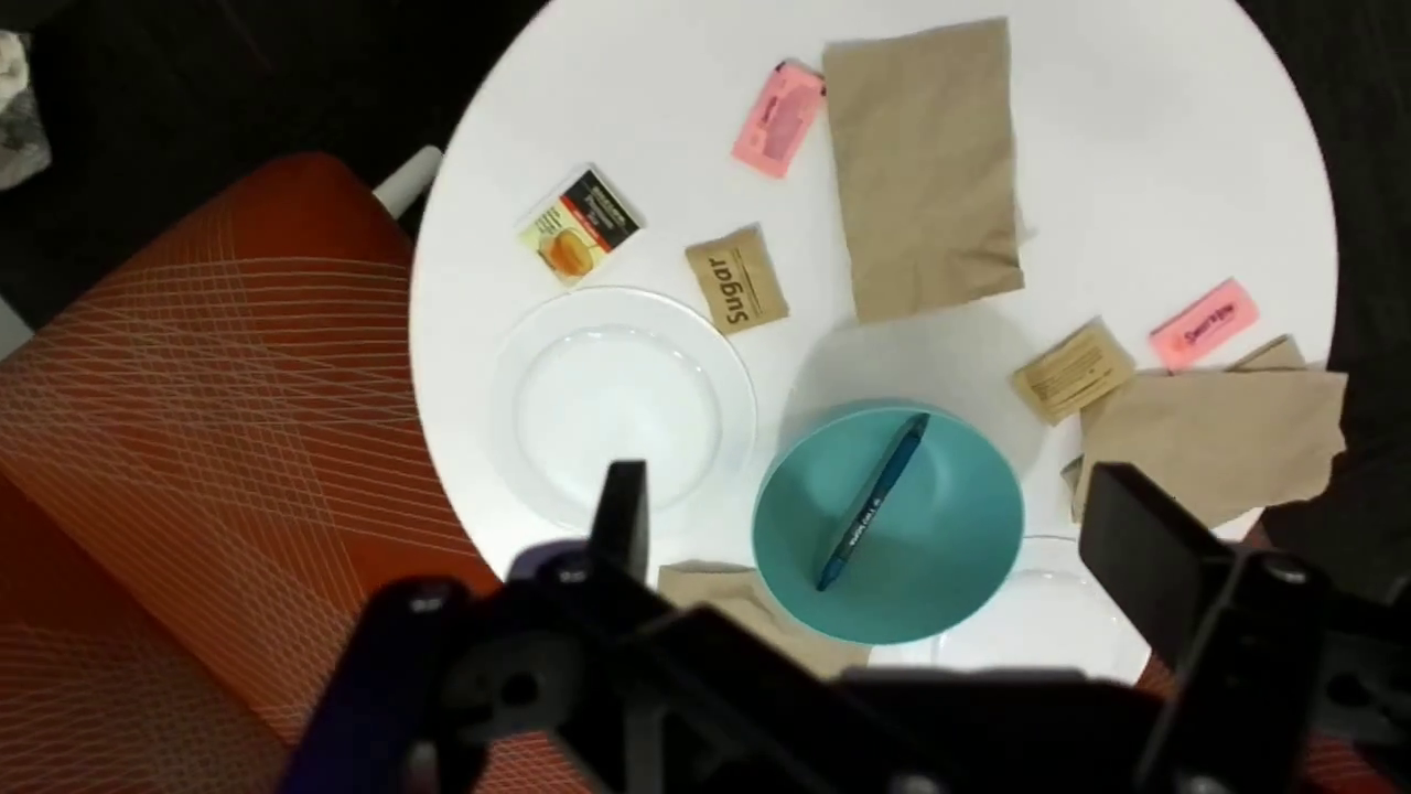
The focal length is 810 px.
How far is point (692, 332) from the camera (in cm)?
52.5
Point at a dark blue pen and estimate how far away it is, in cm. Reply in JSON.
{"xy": [871, 501], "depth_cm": 53.6}
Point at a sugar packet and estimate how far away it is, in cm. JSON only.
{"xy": [736, 281], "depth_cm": 51.1}
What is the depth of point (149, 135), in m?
1.222
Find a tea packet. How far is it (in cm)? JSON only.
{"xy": [579, 225], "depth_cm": 50.1}
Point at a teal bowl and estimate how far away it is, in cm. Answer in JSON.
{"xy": [956, 551], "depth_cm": 54.3}
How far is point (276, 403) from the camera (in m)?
0.846
